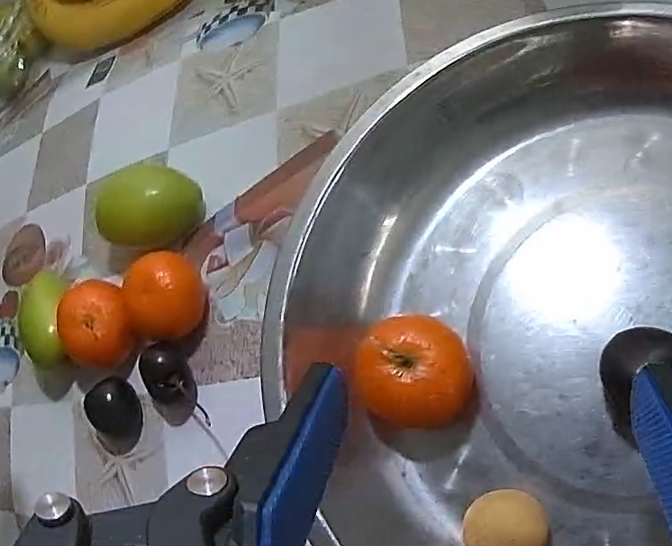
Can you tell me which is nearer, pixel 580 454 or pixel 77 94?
pixel 580 454

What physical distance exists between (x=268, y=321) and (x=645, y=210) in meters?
0.136

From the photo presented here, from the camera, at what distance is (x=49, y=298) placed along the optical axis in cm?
25.0

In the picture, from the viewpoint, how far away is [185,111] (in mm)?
284

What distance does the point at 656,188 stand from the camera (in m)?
0.170

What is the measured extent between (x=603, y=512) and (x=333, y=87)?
0.677 feet

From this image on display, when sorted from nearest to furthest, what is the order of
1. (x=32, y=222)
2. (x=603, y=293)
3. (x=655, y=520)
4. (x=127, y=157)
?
(x=655, y=520)
(x=603, y=293)
(x=127, y=157)
(x=32, y=222)

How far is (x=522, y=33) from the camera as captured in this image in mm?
176

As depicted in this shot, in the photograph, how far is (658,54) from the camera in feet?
0.536

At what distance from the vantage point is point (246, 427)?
21.3 centimetres

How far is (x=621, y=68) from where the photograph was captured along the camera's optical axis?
0.174 m

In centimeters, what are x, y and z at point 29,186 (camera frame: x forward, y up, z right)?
(33.7, 5.3, -21.7)

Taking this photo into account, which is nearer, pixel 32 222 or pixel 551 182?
pixel 551 182

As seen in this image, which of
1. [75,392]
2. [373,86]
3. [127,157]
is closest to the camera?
[373,86]

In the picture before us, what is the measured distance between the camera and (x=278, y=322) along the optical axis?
181 mm

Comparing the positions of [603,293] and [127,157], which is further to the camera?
[127,157]

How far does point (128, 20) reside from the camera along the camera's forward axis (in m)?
0.323

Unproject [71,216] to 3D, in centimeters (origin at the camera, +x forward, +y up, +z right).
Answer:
(30.4, 2.9, -16.1)

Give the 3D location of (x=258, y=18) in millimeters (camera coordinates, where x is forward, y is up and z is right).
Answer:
(285, 139, -49)

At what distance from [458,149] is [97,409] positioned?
0.188 meters

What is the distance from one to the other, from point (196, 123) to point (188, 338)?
0.111 m

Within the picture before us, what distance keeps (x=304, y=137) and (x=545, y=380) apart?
14.6 cm

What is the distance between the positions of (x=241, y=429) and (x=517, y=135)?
0.157m
